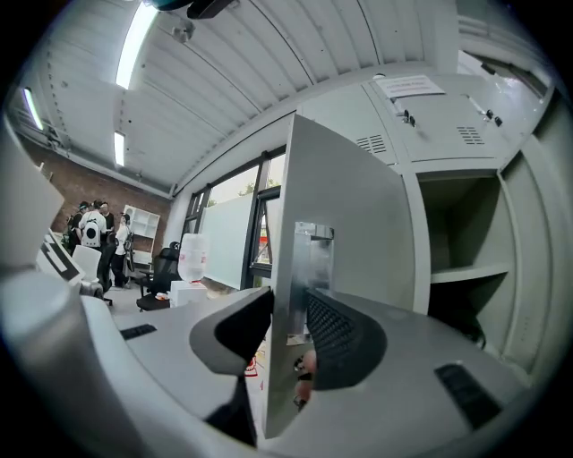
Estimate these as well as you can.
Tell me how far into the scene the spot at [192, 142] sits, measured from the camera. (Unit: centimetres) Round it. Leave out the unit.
194
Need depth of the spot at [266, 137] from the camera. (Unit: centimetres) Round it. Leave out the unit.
161
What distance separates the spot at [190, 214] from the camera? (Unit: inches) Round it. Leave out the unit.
123
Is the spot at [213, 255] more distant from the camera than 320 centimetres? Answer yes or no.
No.
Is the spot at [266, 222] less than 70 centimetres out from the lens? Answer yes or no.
No.
